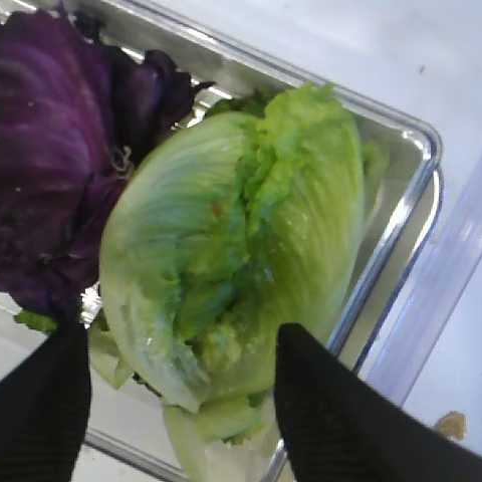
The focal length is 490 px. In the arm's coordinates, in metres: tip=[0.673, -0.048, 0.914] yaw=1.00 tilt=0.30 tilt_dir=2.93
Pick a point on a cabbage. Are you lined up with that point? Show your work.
Cabbage: at (12, 128)
Going straight down, the gripper lands at: (197, 306)
Gap right in the image ≈ -0.059 m
Gap up in the image ≈ 0.059 m
Image right, in the arm's axes = (cos(yaw), sin(yaw)) = (cos(1.00), sin(1.00)) = (0.540, 0.841)
Image up, in the arm's axes = (-sin(yaw), cos(yaw)) = (-0.841, 0.540)
Move = gap right × image right + gap up × image up = -0.059 × (0.540, 0.841) + 0.059 × (-0.841, 0.540) = (-0.081, -0.018) m
Target = tip + move = (0.673, -0.048) + (-0.081, -0.018) = (0.592, -0.066) m
Distance to move = √((-0.081)² + (-0.018)²) = 0.083 m
Lined up (within 0.02 m)? 0.083 ≥ 0.02, so no
